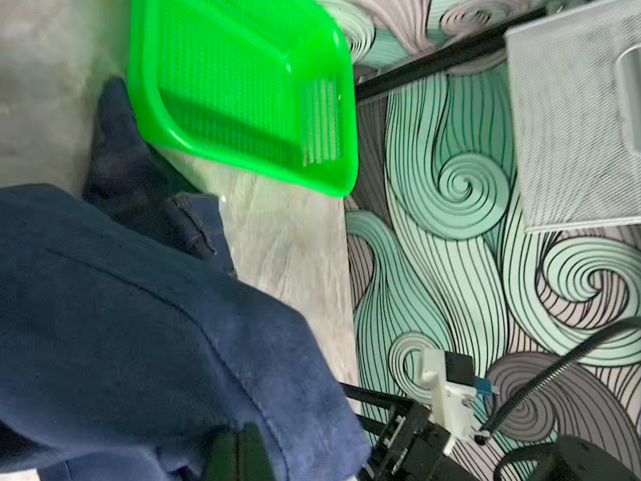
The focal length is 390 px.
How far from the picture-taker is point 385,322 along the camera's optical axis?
2.666 feet

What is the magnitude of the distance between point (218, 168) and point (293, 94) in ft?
0.743

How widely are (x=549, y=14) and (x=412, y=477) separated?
0.640 meters

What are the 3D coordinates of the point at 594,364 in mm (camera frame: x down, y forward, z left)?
(158, 656, -368)

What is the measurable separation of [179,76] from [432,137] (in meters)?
0.494

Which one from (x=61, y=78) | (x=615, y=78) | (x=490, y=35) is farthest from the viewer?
(x=490, y=35)

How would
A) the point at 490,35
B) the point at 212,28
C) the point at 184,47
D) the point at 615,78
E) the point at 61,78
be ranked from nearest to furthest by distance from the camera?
the point at 61,78
the point at 184,47
the point at 212,28
the point at 615,78
the point at 490,35

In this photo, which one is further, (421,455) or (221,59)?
(221,59)

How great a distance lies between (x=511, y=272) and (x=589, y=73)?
11.09 inches

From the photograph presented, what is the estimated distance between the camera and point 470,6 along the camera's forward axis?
25.95 inches

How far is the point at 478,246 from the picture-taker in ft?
2.409

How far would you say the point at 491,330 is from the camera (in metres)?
0.721

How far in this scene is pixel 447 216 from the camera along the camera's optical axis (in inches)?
29.99

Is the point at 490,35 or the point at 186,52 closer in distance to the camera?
the point at 186,52

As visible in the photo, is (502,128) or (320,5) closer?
(320,5)

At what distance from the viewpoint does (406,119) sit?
80.5cm

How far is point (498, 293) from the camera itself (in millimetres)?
717

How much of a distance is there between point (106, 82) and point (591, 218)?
620 mm

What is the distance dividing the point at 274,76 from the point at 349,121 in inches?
5.40

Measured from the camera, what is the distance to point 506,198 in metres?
0.717

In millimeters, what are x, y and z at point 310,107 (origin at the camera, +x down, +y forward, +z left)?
(-206, 649, 21)

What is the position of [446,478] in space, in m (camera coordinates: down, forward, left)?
(0.175, 0.350, -0.094)

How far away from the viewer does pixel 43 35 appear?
322 mm
